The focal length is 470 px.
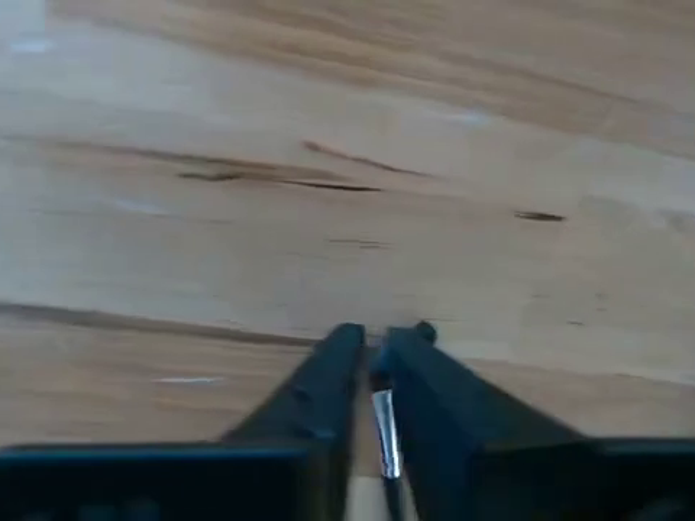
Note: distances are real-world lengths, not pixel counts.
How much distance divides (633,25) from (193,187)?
0.261ft

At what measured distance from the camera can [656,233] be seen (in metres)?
0.10

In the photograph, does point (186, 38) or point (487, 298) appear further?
point (487, 298)

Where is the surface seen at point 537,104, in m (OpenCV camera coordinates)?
(0.033, -0.027, 0.083)

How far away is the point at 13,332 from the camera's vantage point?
92 mm

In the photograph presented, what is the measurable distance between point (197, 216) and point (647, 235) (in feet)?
0.30

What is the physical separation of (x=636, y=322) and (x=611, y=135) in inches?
1.85

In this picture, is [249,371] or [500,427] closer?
[500,427]

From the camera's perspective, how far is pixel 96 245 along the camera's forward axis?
3.32 inches

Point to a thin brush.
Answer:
(384, 426)

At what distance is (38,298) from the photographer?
0.09m

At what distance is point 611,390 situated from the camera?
0.12 metres

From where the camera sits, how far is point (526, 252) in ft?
0.32

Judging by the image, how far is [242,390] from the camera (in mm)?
107

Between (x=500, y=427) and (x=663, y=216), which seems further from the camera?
(x=663, y=216)

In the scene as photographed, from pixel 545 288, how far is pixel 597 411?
1.76 inches

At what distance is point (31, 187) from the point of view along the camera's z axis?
7.8 cm

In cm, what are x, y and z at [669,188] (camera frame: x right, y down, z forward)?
(6.4, -1.4, 9.5)
